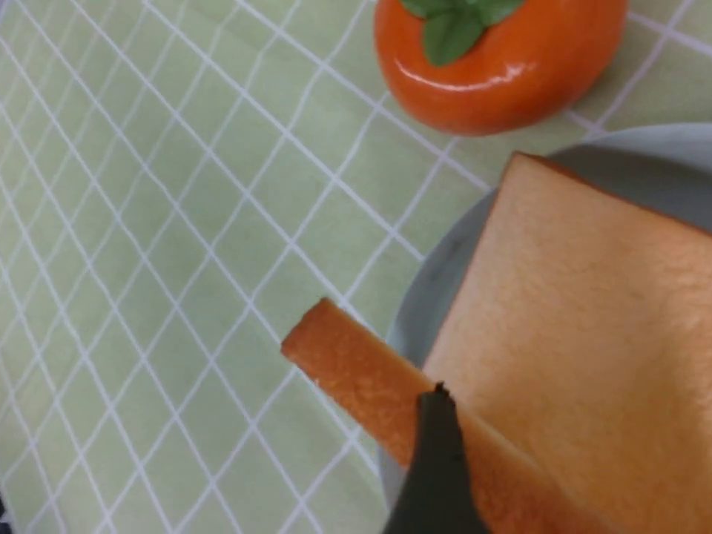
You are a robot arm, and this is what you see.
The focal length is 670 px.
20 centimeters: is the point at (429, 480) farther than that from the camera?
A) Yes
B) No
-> B
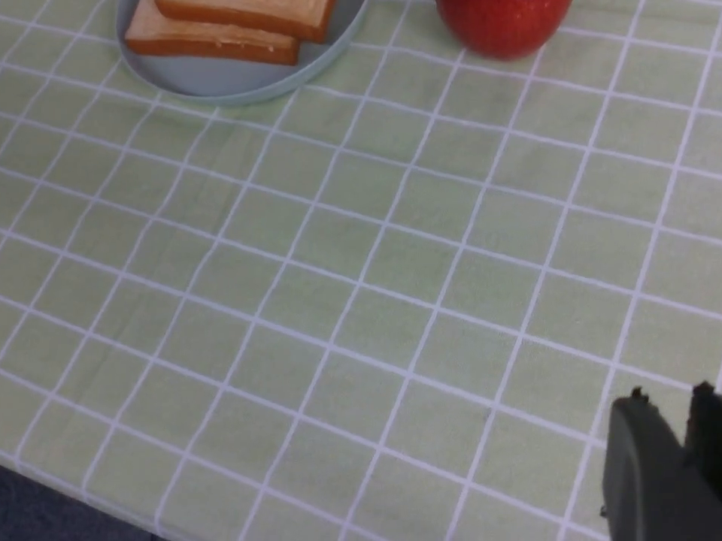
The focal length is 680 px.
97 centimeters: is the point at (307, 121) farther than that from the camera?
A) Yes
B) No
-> B
